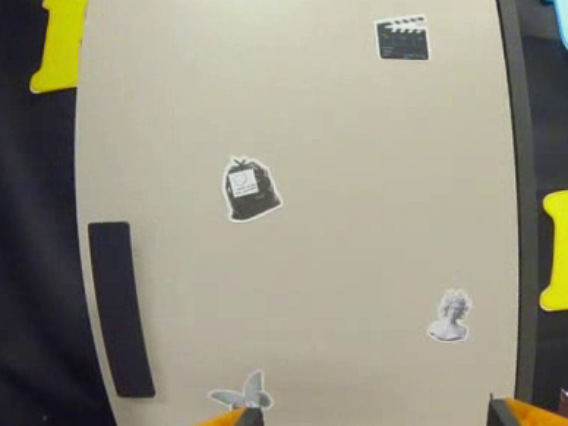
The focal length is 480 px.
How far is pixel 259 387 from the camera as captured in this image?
31.0 cm

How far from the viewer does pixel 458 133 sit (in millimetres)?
317

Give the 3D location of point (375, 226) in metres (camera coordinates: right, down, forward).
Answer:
(0.062, 0.010, 0.314)

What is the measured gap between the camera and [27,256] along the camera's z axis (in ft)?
2.907

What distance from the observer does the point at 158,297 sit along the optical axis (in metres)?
0.300

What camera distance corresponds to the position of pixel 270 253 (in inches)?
12.10

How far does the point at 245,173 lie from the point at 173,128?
2.31 inches

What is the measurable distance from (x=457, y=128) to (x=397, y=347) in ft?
0.614

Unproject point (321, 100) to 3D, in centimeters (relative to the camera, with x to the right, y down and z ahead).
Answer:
(2.4, -8.6, 30.8)

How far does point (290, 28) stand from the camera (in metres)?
0.304

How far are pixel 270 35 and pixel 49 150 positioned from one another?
77.1 cm

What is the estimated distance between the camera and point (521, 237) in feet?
1.060

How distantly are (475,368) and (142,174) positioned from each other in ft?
0.957

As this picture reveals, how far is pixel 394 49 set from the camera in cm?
31.1

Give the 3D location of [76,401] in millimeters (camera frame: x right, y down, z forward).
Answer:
(-480, 472, 901)

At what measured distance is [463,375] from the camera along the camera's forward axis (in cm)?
32.5

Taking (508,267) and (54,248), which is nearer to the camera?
(508,267)

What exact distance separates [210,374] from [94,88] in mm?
232

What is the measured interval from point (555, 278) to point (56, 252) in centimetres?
101.1

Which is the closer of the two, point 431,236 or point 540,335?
point 431,236
